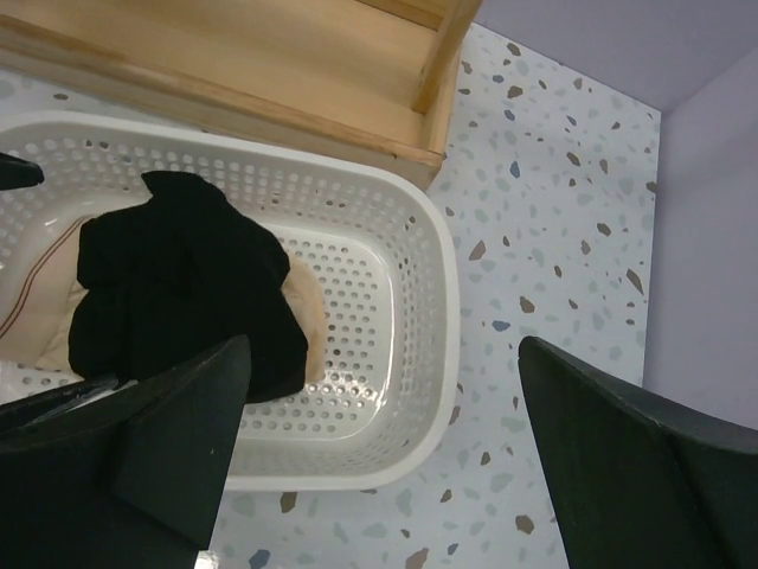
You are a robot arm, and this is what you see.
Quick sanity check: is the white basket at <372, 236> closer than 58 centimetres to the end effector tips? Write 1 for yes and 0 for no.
1

